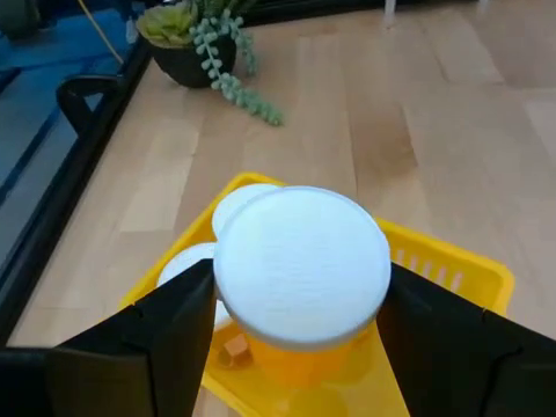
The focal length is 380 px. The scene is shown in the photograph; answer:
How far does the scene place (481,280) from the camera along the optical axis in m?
0.174

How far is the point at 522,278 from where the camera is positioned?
228 mm

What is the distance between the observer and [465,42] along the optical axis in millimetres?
404

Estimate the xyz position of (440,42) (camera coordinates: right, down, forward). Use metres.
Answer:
(0.172, -0.177, 0.411)

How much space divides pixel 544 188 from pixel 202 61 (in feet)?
1.017

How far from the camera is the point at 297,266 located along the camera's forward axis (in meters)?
0.092

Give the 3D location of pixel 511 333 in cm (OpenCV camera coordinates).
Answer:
(3.9, 2.1, 6.6)

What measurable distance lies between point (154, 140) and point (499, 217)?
29.8 centimetres

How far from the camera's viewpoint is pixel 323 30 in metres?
0.467

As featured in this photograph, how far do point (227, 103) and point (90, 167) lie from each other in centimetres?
15.1

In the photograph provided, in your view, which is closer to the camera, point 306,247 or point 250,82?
point 306,247

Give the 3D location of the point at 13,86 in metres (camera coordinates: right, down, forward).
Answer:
(-1.817, -0.841, 2.433)

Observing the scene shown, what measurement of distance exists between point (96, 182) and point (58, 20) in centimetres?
364.4

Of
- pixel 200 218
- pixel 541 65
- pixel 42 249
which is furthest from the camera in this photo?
pixel 541 65

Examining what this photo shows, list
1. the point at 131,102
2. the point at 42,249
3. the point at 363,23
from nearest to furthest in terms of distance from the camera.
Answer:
1. the point at 42,249
2. the point at 131,102
3. the point at 363,23

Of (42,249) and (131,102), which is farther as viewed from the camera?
(131,102)

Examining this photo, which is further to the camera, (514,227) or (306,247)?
(514,227)

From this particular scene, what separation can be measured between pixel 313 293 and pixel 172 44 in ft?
1.154

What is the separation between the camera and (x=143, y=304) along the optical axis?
0.074 metres

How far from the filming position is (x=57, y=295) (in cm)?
25.7

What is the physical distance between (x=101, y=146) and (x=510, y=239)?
353 millimetres

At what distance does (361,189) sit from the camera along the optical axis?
289 millimetres

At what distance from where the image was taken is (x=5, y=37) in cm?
297.0
